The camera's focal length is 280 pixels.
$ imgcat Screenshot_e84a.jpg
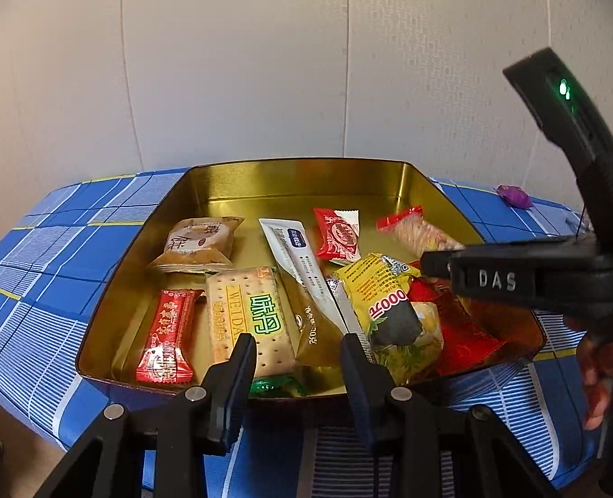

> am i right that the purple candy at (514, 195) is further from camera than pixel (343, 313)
yes
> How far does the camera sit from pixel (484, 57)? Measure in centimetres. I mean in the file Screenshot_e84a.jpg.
approximately 31.4cm
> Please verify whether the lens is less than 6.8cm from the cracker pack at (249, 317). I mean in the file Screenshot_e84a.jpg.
no
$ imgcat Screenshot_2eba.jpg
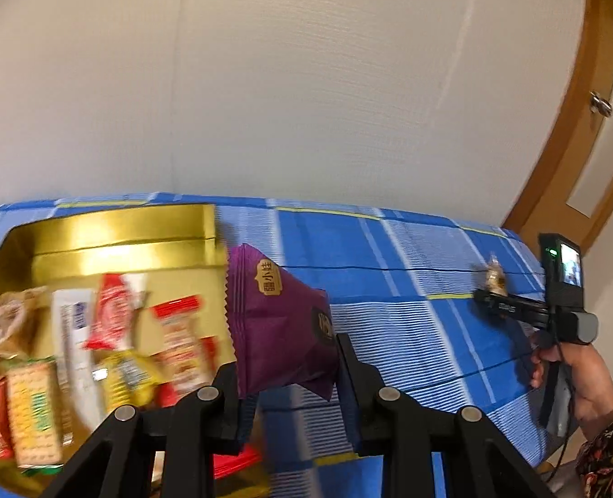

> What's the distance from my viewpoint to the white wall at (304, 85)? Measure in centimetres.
approximately 32.4cm
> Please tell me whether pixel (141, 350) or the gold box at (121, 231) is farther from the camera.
the gold box at (121, 231)
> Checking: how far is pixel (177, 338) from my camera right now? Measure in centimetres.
approximately 17.1cm
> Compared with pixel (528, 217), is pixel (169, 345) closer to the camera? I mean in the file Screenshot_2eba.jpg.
yes
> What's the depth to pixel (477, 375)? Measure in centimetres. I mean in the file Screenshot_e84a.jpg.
approximately 11.1cm
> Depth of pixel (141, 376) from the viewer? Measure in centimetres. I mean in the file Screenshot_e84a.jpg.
approximately 13.3cm
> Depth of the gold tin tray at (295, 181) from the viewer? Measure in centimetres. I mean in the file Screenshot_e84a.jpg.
approximately 33.4cm
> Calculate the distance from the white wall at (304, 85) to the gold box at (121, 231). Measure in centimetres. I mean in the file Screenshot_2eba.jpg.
approximately 28.6cm
